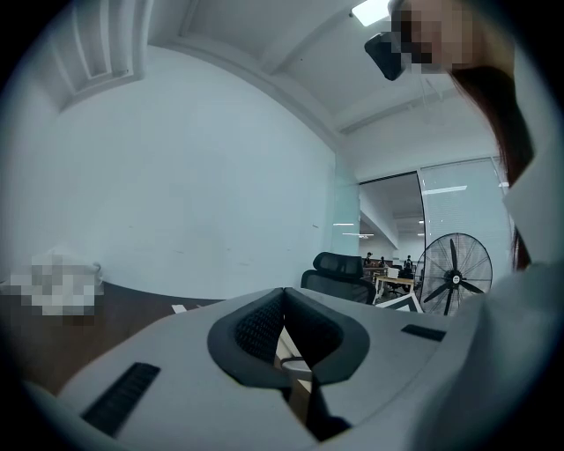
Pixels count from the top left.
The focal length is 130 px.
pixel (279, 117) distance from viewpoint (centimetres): 119.2
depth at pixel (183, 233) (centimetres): 66.6
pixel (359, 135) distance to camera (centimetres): 247.8
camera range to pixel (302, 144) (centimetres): 137.7
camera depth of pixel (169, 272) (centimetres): 59.7
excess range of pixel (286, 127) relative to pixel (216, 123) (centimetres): 45.3
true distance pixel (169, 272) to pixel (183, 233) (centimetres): 24.0
